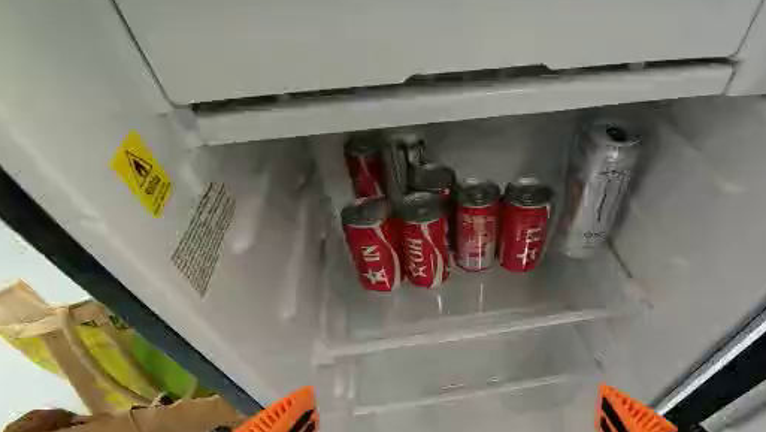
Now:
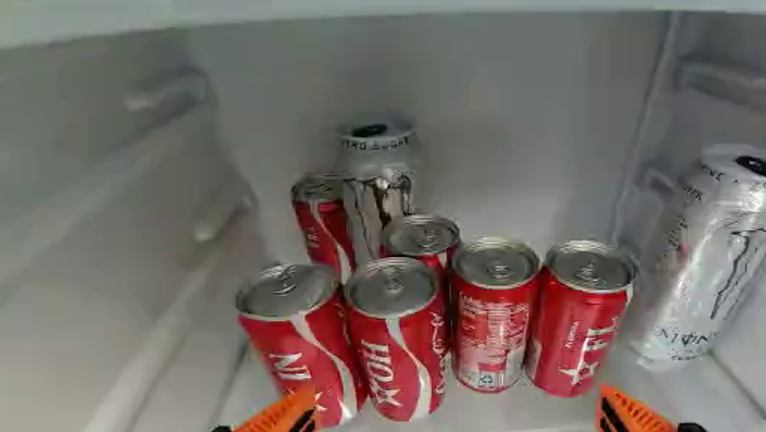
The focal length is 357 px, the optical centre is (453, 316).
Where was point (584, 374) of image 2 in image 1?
[529, 257]
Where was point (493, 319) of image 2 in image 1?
[476, 225]
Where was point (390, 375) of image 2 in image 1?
[421, 258]
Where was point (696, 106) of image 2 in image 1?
hidden
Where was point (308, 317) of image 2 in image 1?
[381, 225]
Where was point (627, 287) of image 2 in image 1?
[546, 204]
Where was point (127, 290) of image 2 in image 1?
[286, 214]
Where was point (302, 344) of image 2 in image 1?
[376, 240]
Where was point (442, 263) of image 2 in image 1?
[447, 194]
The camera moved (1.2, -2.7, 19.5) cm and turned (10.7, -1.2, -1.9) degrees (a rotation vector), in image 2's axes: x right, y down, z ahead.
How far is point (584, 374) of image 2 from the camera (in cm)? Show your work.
In image 1: (529, 257)
Lens distortion: small
Corrected for the turn = (529, 257) rotated by (-10.7, 1.2, 1.9) degrees = (537, 327)
Parallax in x = 537 − 584 = -47 px
Pixels from centre = 537 − 453 = 84 px
Depth = (focal length × move right − pixels from centre × move ahead) ÷ parallax = (357 × 1.2 − 84 × 19.5) ÷ (-47) = (428.4 − 1638) ÷ (-47) = -1209.6 ÷ (-47) = 25.7 cm
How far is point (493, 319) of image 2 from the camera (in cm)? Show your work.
In image 1: (476, 225)
Lens distortion: small
Corrected for the turn = (476, 225) rotated by (-10.7, 1.2, 1.9) degrees = (485, 294)
Parallax in y = 294 − 319 = -25 px
Pixels from centre = 294 − 316 = -22 px
Depth = (focal length × move down − pixels from centre × move ahead) ÷ parallax = (357 × (-2.7) − (-22) × 19.5) ÷ (-25) = (-963.9 − (-429)) ÷ (-25) = -534.9 ÷ (-25) = 21.4 cm
